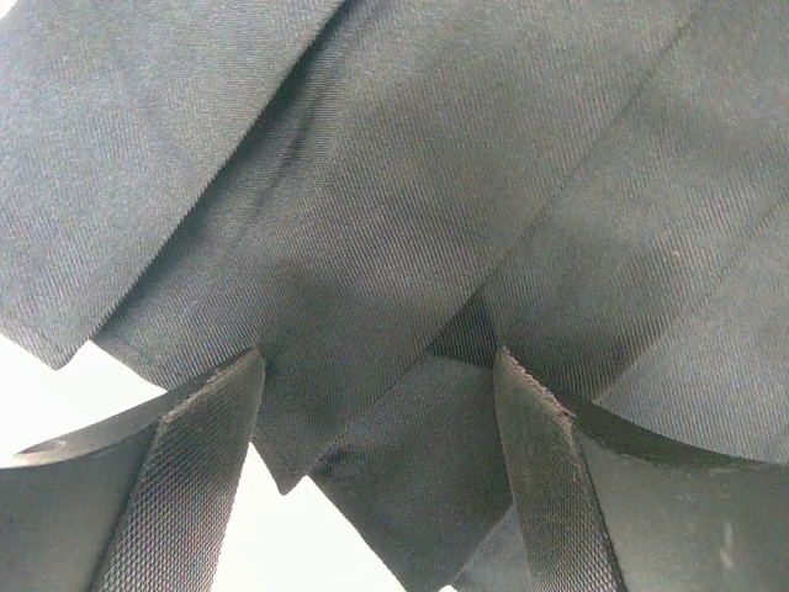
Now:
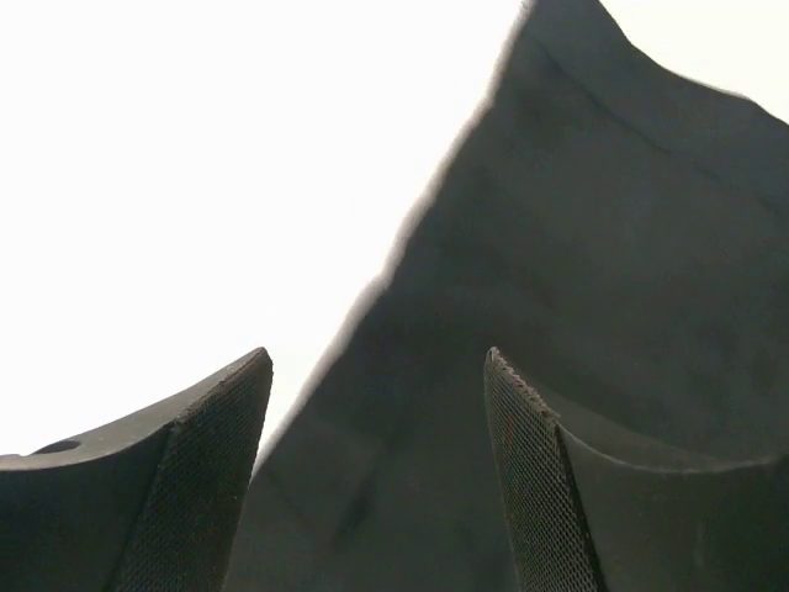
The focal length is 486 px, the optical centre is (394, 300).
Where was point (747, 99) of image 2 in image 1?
out of view
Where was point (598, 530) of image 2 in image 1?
on the gripper
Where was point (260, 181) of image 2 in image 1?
out of view
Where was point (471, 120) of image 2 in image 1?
out of view
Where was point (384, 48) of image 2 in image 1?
out of view
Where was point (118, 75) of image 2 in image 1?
out of view
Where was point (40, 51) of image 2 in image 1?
out of view
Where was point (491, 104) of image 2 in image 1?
out of view
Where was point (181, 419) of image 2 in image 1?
on the gripper
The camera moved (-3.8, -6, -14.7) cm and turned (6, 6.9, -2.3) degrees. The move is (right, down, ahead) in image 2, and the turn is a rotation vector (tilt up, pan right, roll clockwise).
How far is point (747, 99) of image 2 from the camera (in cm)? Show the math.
Same point in image 1: out of view, so can't triangulate
Depth by eye ≈ 27.5 cm
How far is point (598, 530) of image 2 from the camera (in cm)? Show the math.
Same point in image 1: it moves with the camera, so can't triangulate
Depth by eye ≈ 6.4 cm
